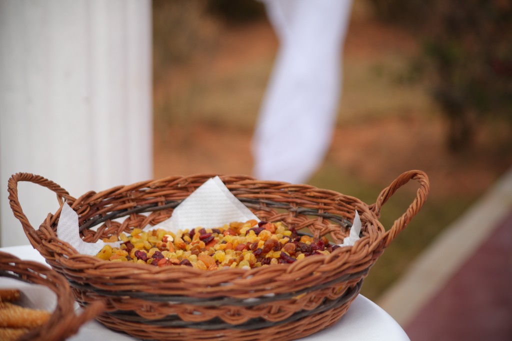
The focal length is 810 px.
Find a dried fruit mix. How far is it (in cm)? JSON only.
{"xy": [217, 247], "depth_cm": 74.5}
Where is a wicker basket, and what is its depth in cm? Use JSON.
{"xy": [230, 287], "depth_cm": 60.4}
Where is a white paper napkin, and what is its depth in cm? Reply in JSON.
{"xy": [184, 217], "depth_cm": 82.8}
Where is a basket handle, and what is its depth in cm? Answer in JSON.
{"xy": [411, 207], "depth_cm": 69.0}
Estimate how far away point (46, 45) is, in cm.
104.8
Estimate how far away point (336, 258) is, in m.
0.636
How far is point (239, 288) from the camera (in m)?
0.606
